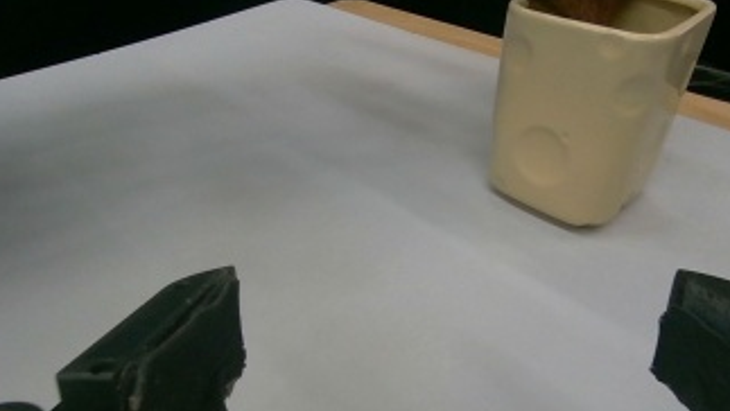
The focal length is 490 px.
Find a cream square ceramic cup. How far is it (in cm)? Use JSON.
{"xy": [595, 80], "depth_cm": 22.1}
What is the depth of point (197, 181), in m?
0.32
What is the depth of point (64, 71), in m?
0.45
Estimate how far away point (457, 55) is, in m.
0.47
